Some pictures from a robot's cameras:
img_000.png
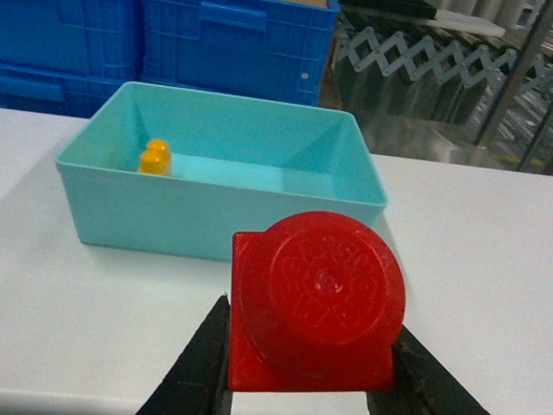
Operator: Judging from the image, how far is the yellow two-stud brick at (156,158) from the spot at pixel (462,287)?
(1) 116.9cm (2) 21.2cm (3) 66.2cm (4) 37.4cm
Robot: (4) 37.4cm
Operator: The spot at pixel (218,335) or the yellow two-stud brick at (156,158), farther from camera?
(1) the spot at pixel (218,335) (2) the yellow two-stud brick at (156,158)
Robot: (2) the yellow two-stud brick at (156,158)
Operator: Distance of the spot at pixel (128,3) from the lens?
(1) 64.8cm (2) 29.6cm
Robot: (1) 64.8cm
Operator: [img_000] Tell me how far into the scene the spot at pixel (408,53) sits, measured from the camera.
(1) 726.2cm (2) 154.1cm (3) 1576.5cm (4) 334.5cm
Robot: (2) 154.1cm
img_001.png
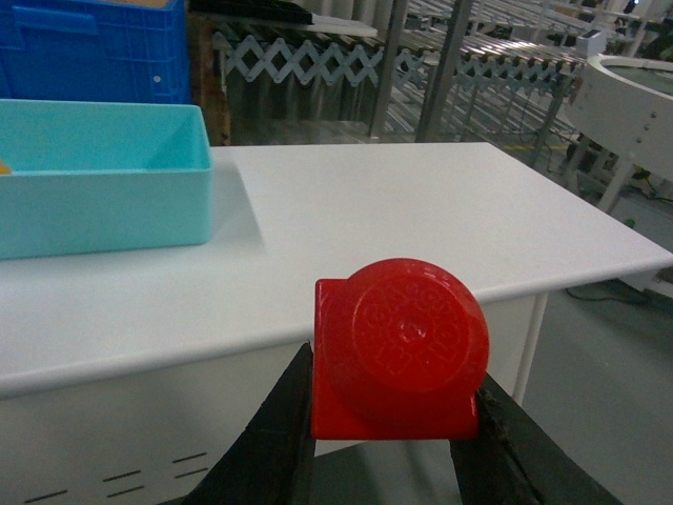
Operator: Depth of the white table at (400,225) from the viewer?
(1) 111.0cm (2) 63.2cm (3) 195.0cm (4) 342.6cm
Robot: (2) 63.2cm
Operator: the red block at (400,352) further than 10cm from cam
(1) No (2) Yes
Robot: (1) No
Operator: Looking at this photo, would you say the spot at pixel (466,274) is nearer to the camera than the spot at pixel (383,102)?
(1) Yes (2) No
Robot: (1) Yes
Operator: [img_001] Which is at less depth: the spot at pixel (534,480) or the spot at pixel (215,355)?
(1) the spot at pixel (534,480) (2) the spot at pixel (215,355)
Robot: (1) the spot at pixel (534,480)
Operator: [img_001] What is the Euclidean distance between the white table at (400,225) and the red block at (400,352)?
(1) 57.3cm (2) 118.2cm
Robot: (1) 57.3cm
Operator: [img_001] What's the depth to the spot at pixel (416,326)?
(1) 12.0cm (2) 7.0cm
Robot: (2) 7.0cm
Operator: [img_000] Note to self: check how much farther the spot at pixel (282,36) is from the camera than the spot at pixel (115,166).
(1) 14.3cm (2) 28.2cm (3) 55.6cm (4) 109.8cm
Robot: (1) 14.3cm
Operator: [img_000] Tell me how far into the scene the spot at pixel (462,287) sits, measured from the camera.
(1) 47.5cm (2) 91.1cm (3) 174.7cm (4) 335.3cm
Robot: (1) 47.5cm
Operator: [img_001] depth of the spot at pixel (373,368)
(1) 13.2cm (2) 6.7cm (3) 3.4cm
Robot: (2) 6.7cm
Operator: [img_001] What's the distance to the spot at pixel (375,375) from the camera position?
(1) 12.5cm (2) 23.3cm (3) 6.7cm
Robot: (3) 6.7cm
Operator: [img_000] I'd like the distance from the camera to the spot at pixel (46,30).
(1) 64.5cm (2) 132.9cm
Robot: (1) 64.5cm
